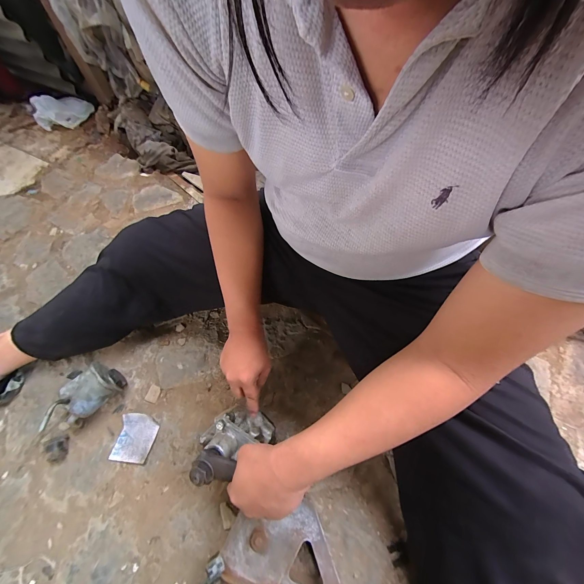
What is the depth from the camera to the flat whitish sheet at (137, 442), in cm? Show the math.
Edge pixels: (143, 413), (127, 463)
Real size parallel to the image plane ≈ 11.9 cm
Size in the image = √((143 - 127)² + (463 - 413)²) = 52 px
Focal length ≈ 260 px
Distance from the camera = focal length × real size / size in the image = 260 × 11.9 / 52 = 59.5 cm
